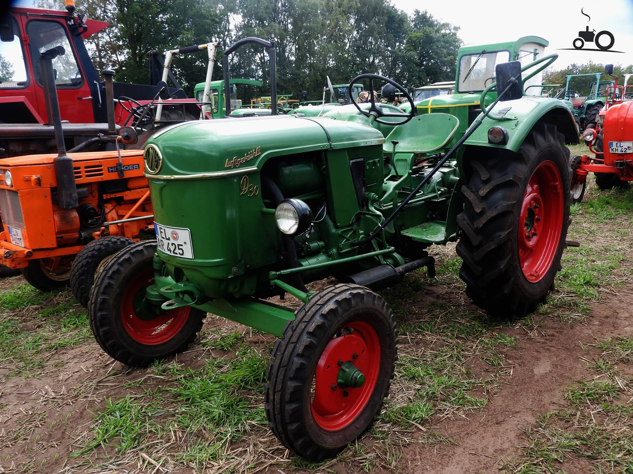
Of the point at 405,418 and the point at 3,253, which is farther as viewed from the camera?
the point at 3,253

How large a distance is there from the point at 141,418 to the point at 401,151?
2.39 meters

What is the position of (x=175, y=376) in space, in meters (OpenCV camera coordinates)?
(-0.81, 0.80, 2.70)

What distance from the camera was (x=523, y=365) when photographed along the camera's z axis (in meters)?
2.67

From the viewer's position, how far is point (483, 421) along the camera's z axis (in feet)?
7.28

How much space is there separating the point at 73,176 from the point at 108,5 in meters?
18.9

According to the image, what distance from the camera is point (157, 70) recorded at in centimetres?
711

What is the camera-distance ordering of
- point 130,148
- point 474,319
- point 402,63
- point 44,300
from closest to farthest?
point 474,319
point 44,300
point 130,148
point 402,63

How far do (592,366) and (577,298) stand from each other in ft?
3.26

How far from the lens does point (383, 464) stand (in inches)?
78.0

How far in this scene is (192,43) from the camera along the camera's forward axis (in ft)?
67.2

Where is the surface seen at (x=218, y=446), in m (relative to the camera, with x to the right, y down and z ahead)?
(-0.44, 0.94, 2.10)

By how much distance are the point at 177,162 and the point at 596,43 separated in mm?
2698

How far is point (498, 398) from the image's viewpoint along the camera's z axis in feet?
7.82

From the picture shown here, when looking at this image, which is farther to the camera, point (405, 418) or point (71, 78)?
point (71, 78)

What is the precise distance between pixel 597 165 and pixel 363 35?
30942mm

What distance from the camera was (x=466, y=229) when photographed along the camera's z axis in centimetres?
287

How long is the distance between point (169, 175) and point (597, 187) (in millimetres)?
7392

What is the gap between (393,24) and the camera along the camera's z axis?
3531 centimetres

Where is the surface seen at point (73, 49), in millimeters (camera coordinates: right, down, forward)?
(-2606, -2010, 5023)

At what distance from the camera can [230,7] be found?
28.0m

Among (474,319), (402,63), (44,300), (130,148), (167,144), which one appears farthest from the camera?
(402,63)

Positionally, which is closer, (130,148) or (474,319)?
(474,319)
